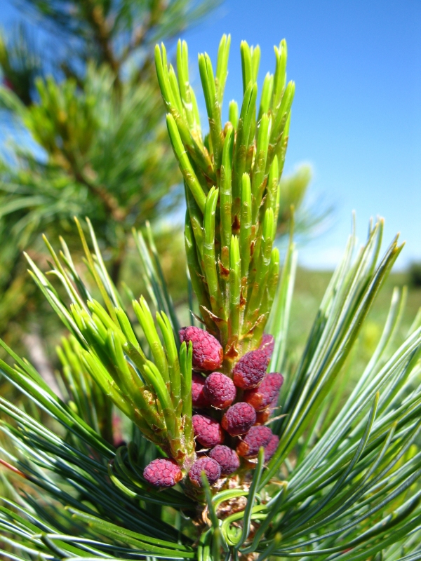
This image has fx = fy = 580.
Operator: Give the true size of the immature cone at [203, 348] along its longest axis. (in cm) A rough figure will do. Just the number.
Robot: 1
